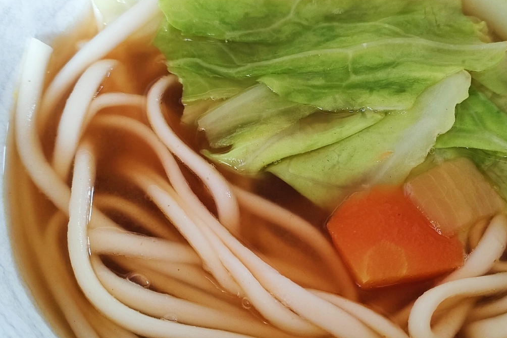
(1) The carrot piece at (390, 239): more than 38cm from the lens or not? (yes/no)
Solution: No
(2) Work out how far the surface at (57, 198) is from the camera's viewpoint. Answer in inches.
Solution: 7.2in
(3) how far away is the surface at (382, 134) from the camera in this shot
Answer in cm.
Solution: 18.3cm
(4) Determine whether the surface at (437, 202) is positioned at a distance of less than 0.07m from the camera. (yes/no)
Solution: No
